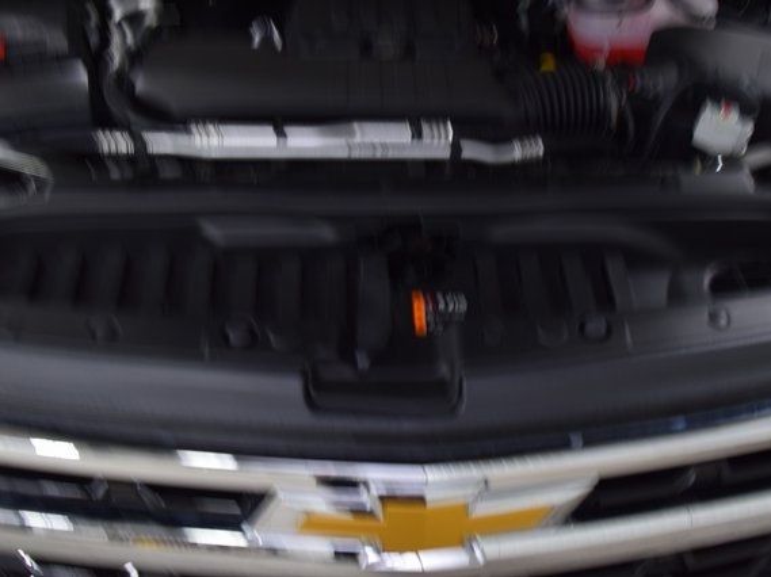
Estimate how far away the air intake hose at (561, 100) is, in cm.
116.0
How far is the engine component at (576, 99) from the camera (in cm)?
116.0
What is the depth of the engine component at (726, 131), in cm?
112.0
